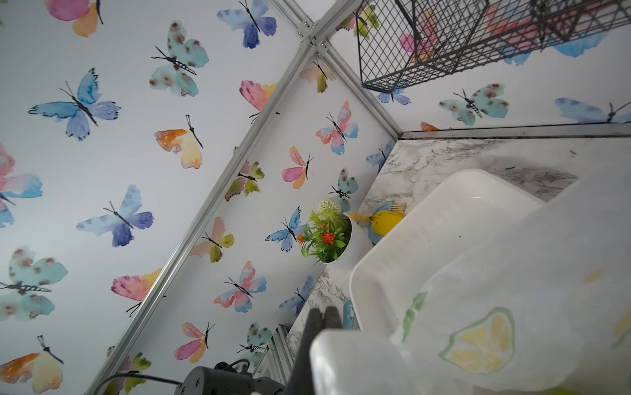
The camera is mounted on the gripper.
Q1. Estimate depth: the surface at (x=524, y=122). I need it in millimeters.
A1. That's 464 millimeters.

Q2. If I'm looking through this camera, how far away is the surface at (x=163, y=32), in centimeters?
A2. Looks like 48.6 centimeters.

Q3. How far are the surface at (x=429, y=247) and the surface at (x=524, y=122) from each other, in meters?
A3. Somewhere around 0.315 meters.

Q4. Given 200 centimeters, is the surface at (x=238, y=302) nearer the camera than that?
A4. yes

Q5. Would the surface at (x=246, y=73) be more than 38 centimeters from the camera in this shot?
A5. yes

